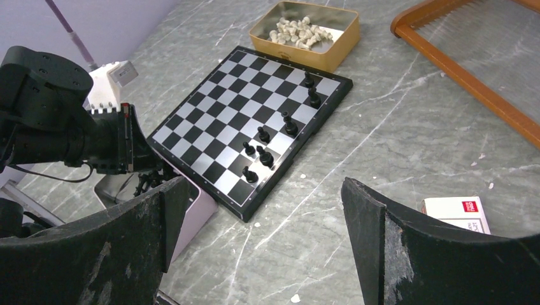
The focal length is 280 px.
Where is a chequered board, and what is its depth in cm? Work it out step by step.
Position in the image: (253, 88)
Edges: (195, 182), (289, 61)
Apparent size = sqrt((289 - 195)^2 + (182 - 61)^2) = 153 px
True size ≈ 27.7 cm
Depth = focal length * true size / apparent size = 280 * 27.7 / 153 = 50.7 cm
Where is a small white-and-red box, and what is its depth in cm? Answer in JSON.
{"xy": [458, 211], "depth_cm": 28.4}
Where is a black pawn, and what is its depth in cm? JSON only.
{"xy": [250, 175], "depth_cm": 40.2}
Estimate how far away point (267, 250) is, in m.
0.361
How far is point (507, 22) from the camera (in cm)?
43.0
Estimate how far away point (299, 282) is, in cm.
32.8
